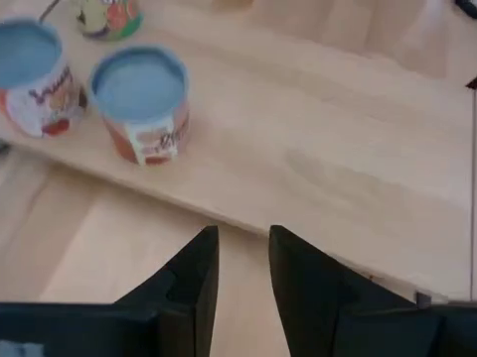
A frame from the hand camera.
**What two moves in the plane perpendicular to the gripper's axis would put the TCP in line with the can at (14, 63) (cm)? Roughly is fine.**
left: 14 cm, up: 6 cm

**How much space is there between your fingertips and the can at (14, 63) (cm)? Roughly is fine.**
~20 cm

